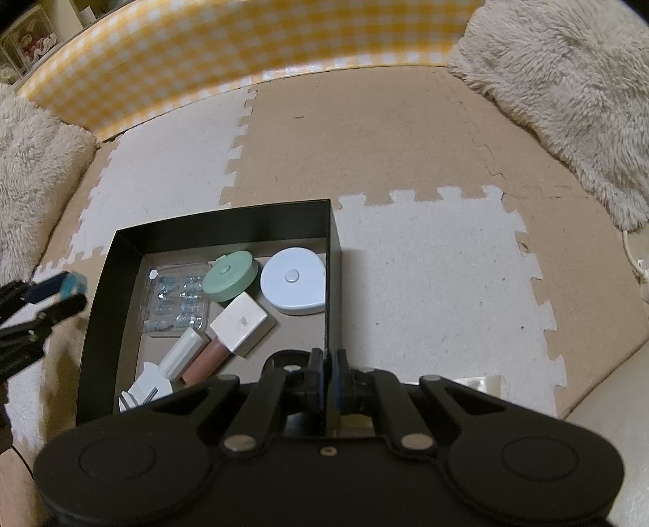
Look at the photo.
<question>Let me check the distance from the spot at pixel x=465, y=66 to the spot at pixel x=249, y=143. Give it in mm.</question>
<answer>329 millimeters</answer>
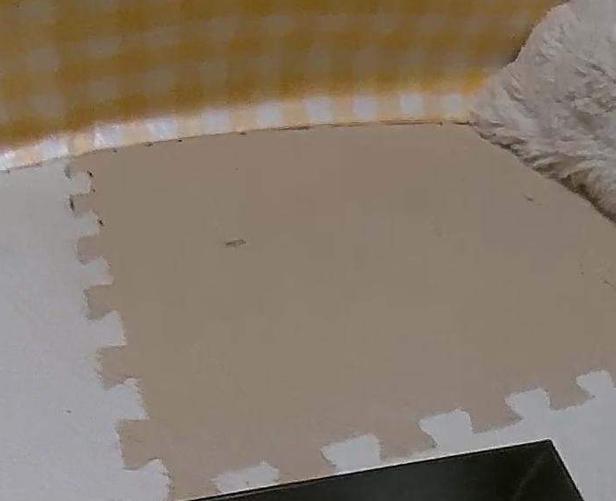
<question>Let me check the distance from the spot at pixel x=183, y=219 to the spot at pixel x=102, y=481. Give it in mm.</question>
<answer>183 millimeters</answer>
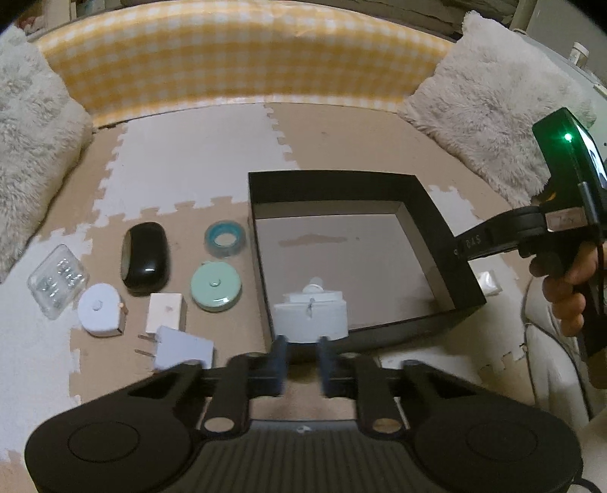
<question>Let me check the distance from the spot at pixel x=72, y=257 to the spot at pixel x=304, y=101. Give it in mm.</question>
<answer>516 millimeters</answer>
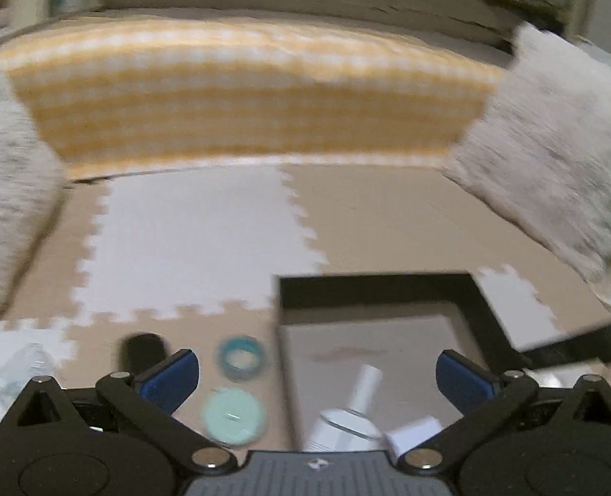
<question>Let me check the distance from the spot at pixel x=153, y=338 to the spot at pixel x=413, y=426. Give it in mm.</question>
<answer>230 millimeters</answer>
